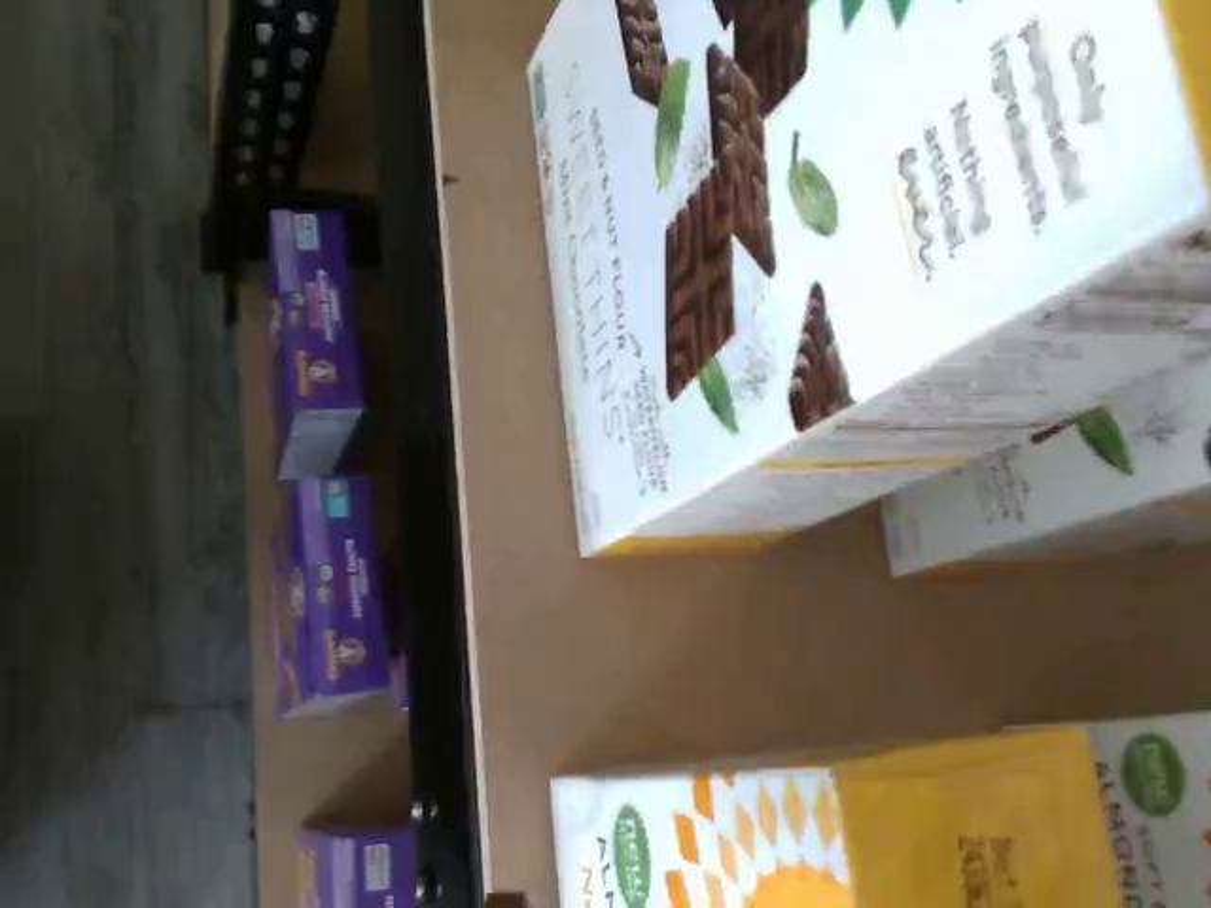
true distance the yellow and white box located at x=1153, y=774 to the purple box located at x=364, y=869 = 0.511 m
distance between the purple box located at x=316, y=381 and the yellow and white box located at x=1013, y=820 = 0.646 m
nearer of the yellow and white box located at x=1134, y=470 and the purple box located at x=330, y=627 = the yellow and white box
